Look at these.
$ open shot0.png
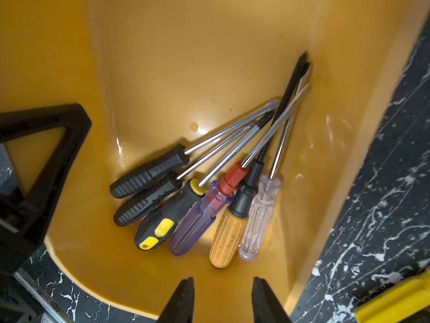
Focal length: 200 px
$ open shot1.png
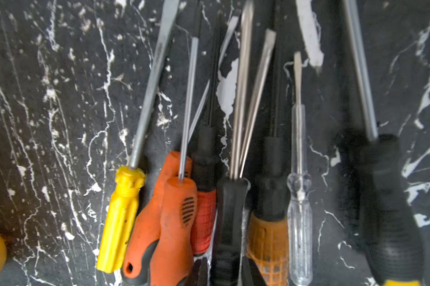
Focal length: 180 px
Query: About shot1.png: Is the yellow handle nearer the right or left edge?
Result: left
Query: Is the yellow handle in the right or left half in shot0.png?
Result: right
